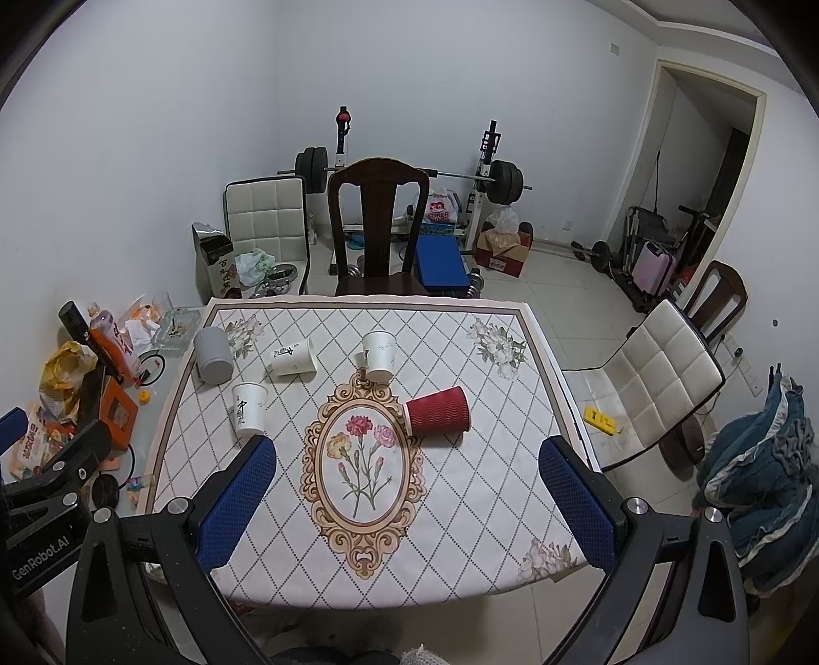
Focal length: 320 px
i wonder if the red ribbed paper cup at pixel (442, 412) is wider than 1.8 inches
yes
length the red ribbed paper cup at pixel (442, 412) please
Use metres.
0.112 metres
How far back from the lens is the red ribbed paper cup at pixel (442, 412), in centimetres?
53.4 centimetres
